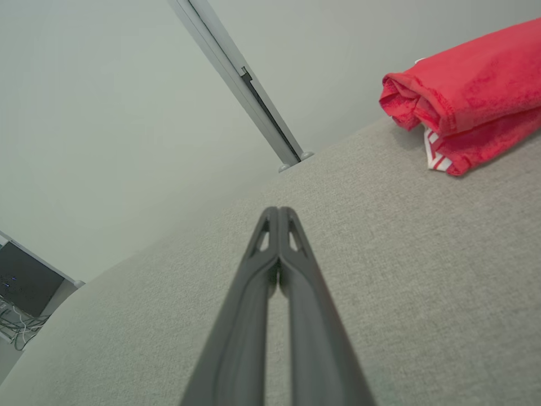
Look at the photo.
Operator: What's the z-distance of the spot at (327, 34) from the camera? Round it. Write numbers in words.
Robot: Fifty-eight centimetres
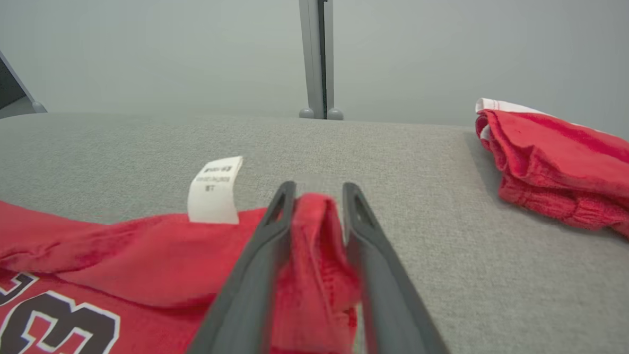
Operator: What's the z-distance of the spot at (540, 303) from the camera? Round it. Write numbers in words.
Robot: Fifteen centimetres
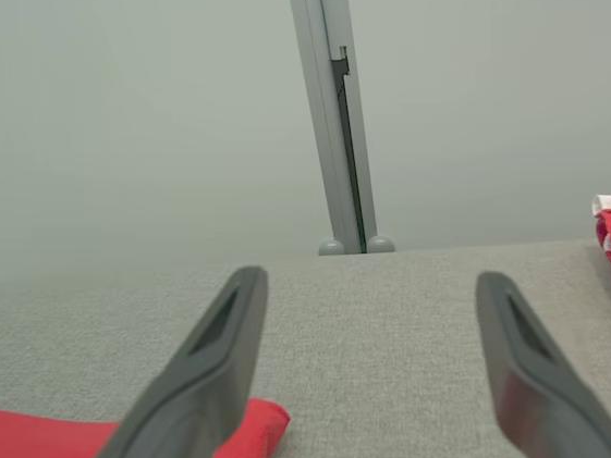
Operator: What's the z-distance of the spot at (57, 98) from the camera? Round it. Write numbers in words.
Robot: Seventy-nine centimetres
